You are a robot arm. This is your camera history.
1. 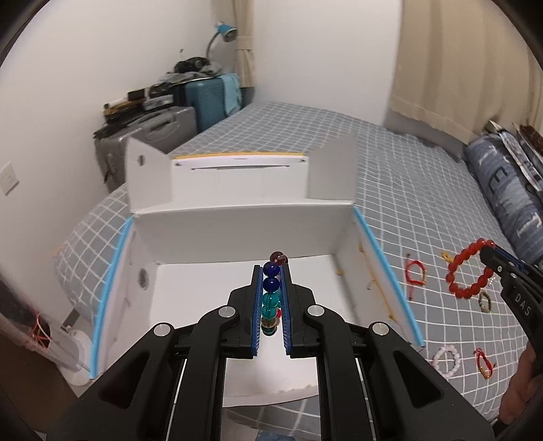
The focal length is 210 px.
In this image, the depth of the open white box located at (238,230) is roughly 0.303 metres.
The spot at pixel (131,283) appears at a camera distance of 0.227 metres.
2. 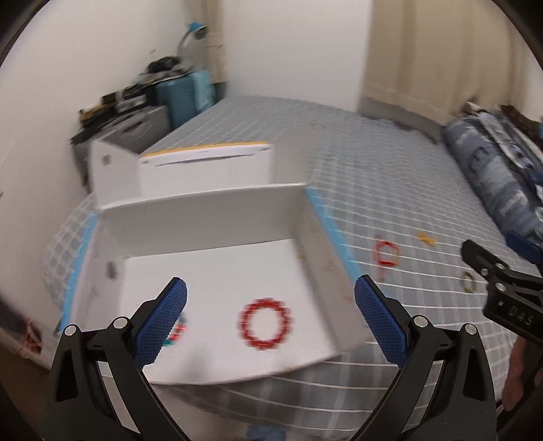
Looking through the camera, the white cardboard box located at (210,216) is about 0.306 metres away.
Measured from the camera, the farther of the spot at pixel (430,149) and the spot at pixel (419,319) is the spot at pixel (430,149).
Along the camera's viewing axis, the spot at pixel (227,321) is 0.266 metres out.
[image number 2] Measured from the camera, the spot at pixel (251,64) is 1.002 metres away.
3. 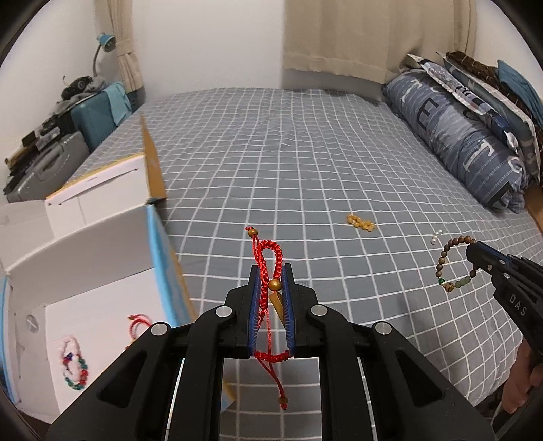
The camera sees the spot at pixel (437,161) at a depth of 0.621 metres.
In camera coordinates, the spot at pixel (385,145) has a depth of 0.654 metres.
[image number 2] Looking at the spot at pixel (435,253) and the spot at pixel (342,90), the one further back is the spot at pixel (342,90).
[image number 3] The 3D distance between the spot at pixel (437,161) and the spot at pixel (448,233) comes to 0.479 metres.
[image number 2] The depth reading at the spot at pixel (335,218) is 0.441 metres.
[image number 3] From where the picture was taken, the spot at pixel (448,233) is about 0.343 metres away.
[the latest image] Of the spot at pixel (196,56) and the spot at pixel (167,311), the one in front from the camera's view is the spot at pixel (167,311).
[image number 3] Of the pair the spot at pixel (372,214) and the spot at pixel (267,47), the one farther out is the spot at pixel (267,47).
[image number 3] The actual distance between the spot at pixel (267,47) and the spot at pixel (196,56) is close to 0.385 metres.
